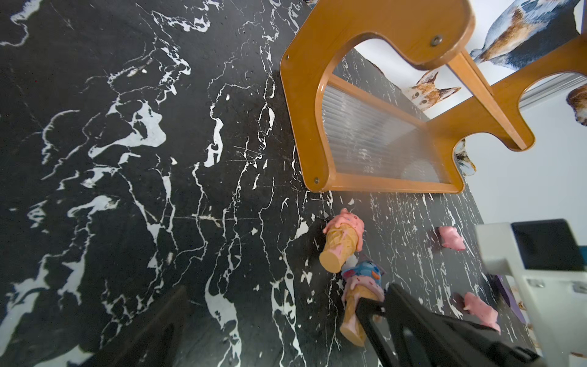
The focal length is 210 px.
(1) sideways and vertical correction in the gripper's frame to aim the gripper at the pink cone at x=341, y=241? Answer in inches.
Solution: 2.0 in right, then 2.0 in down
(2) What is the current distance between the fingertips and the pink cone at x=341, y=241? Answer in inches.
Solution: 4.4 in
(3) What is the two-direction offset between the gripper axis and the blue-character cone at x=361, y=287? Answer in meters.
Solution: 0.071 m right, then 0.086 m down
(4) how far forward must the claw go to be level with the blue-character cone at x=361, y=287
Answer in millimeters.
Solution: 68 mm
